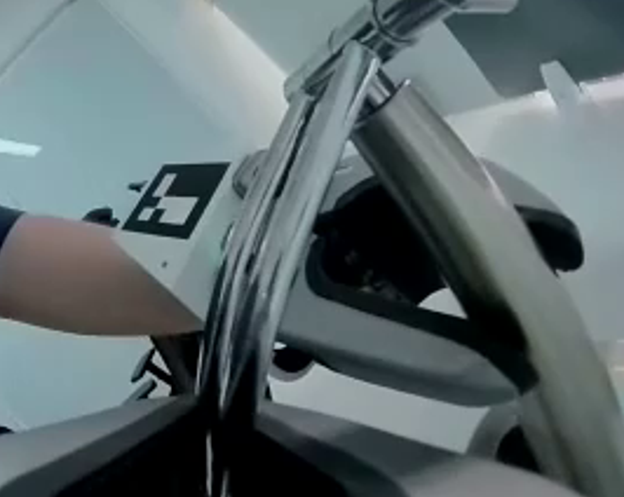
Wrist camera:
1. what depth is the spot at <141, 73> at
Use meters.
Looks like 1.664 m.
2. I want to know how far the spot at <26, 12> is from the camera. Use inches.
That's 54.6 in.
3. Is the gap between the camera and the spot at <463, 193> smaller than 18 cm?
Yes.
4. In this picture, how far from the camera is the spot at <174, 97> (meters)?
Somewhere near 1.737 m.
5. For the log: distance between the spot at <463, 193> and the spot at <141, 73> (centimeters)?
They're about 207.4 cm apart.
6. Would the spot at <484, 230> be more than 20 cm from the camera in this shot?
No.
